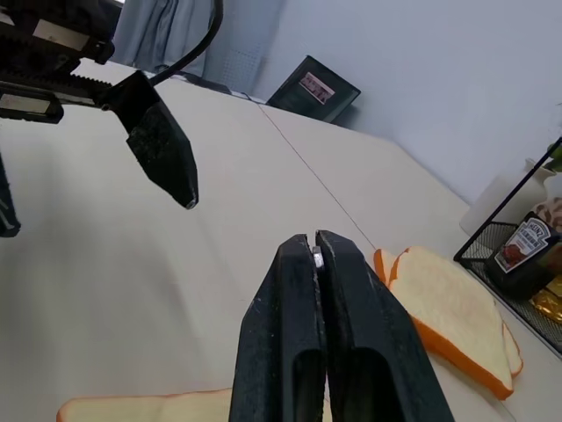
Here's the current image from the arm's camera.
- Tell me how far into the scene point (132, 79) sits, measured from the camera.
- Approx. 0.176 m
- What's the distance from my viewpoint to point (418, 156)?
- Approx. 0.802 m
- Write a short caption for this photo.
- A robot gripper hovers over a pale table with sliced bread and a basket of condiments.
- From the camera's point of view, is the dark ketchup bottle at pixel (525, 251) or point (219, 398) farther away?
- The dark ketchup bottle at pixel (525, 251)
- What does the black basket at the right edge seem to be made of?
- Metal wire mesh
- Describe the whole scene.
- A black gripper reaches over a pale table with slices of bread on it, and part of another robot arm shows at the upper left. A black basket holding bottles of condiments is at the right edge. A dark box with a label sits at the back of the table, near a plain wall and a grey-blue curtain.
- Can you estimate how far point (54, 69) is from the dark ketchup bottle at pixel (525, 251)?
- Approx. 0.483 m
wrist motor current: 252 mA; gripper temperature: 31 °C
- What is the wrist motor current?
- 252 mA
